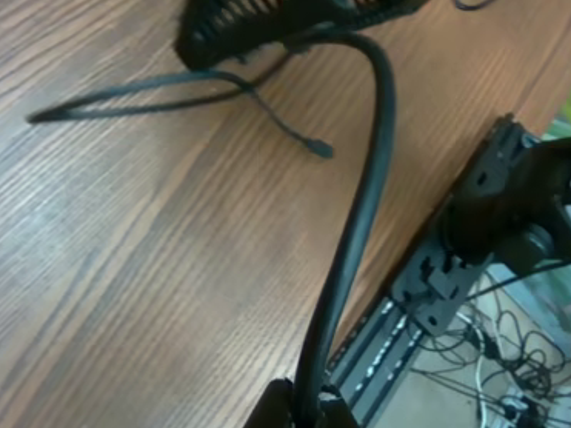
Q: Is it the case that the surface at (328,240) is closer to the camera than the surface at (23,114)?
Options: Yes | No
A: No
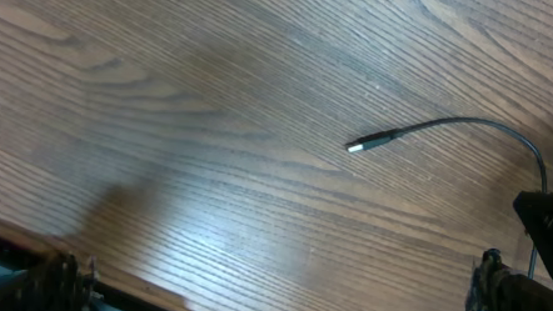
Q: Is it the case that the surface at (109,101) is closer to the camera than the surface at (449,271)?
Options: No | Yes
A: Yes
